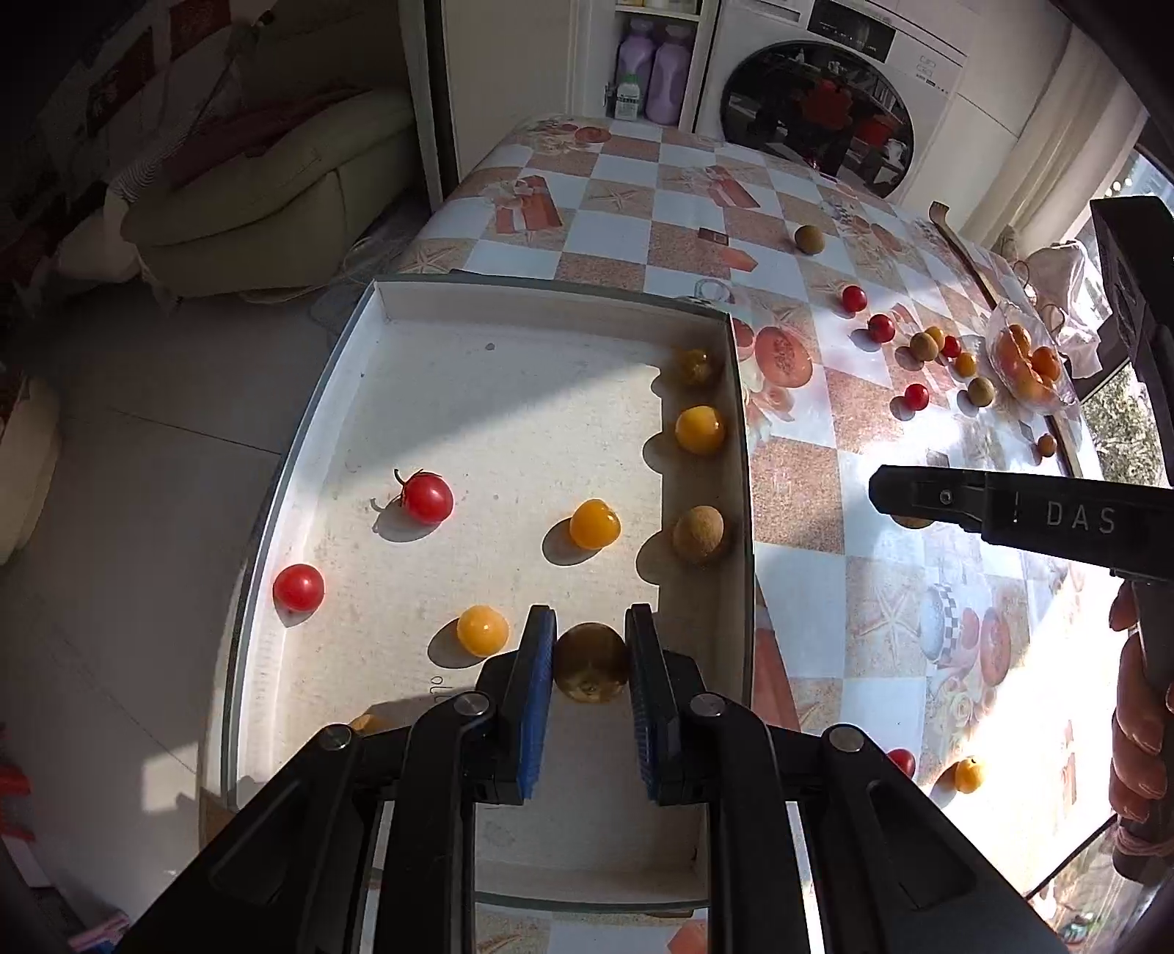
The glossy yellow tomato @ <593, 525> is fixed in place; which horizontal direction should the red cherry tomato @ <299, 588> be shifted to reach it?
right
Is the 0.0095 m finger gap wide enough to fit the glossy yellow tomato @ <593, 525>?
no
